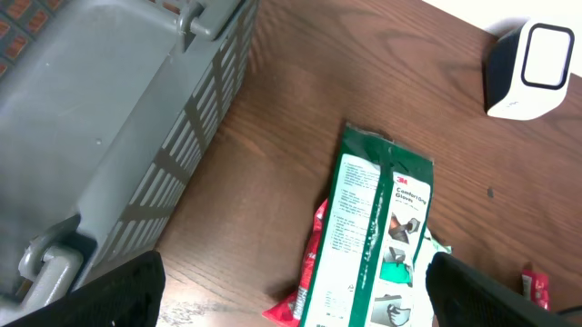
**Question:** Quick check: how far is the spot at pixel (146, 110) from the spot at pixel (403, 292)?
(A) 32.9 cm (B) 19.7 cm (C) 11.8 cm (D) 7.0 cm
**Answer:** A

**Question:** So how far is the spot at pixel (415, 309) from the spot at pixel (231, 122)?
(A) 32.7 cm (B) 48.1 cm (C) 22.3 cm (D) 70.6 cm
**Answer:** A

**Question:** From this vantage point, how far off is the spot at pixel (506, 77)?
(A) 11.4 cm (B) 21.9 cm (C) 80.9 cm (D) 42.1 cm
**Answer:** D

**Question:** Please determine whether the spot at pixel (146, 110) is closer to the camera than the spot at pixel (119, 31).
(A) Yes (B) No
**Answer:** A

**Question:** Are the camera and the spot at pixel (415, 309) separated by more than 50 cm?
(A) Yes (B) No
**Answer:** B

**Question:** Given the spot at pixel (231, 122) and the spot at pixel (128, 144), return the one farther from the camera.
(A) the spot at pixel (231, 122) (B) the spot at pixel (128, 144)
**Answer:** A

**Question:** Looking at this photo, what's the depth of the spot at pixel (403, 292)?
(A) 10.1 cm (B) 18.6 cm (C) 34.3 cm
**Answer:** C

